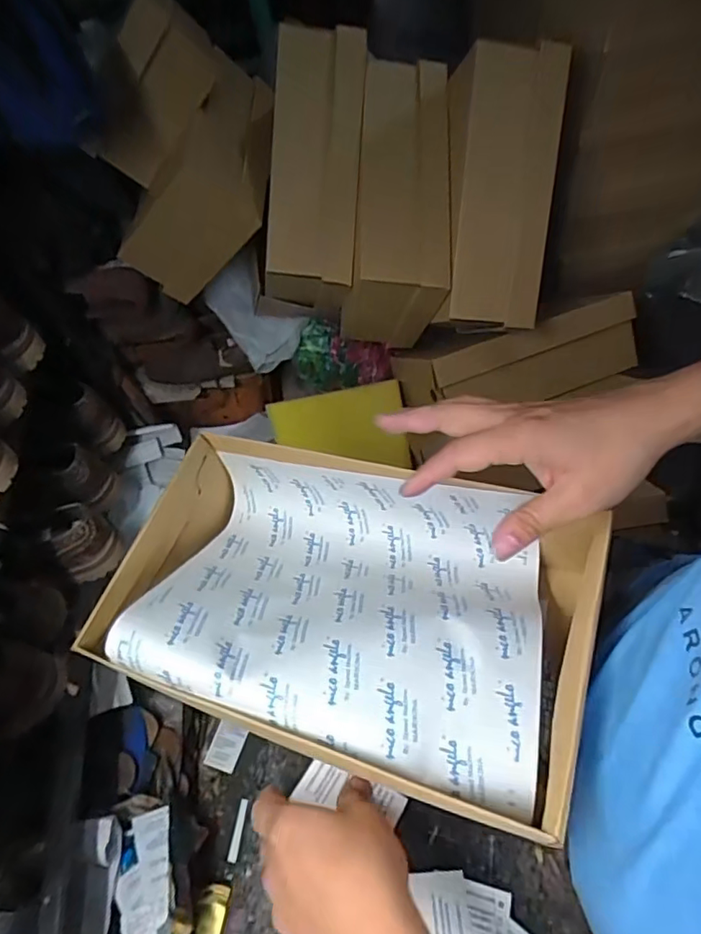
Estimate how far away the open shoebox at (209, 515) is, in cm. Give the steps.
Edges: (106, 585), (587, 690)
Physical size ≈ 37.0 cm
Size in pixels = √((587 - 106)² + (690 - 585)²) = 492 px
Focal length ≈ 560 px
Depth = focal length × physical size / size in pixels = 560 × 37.0 / 492 = 42.1 cm
